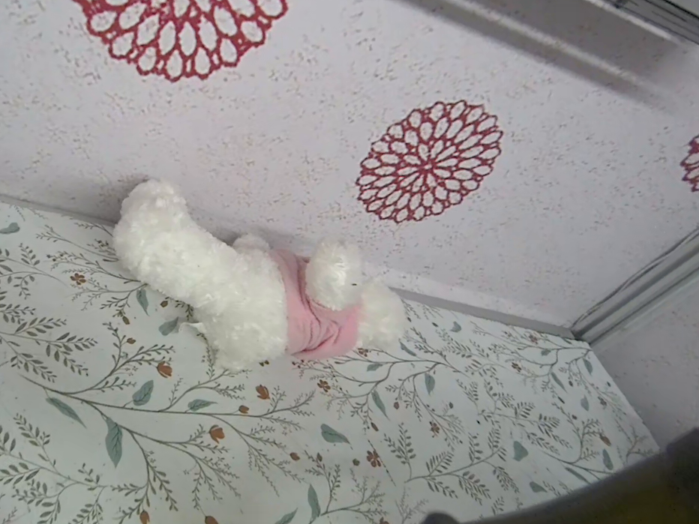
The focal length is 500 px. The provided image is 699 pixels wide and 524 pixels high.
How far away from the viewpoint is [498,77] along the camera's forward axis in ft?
1.999

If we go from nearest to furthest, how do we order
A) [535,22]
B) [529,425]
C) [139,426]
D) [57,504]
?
[57,504], [139,426], [535,22], [529,425]

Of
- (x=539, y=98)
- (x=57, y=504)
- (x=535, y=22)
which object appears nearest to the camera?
(x=57, y=504)

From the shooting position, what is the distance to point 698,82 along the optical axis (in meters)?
0.709

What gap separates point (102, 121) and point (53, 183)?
0.312ft

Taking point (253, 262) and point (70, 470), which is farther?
point (253, 262)

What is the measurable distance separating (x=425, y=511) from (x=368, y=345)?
0.153m

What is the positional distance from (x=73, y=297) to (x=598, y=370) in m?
0.773

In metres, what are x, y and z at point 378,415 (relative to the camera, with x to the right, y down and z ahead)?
(0.023, 0.153, 0.574)

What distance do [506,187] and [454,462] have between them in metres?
0.331

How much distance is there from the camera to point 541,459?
68.3 centimetres

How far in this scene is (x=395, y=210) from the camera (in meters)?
0.701

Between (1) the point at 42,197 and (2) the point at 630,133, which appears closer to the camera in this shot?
(1) the point at 42,197

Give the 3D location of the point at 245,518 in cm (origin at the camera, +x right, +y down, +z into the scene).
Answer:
(-8.6, 19.7, 41.1)

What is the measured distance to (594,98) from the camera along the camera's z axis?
67.6 cm

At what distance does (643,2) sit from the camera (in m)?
0.454

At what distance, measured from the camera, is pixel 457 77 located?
0.591 metres

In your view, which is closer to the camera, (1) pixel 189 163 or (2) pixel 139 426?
(2) pixel 139 426

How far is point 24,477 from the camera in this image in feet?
1.054

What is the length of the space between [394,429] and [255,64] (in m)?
0.383

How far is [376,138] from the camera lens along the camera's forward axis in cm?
61.0

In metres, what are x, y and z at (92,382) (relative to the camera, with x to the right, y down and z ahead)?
(-0.220, 0.100, 0.397)

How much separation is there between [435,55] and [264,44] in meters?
0.180
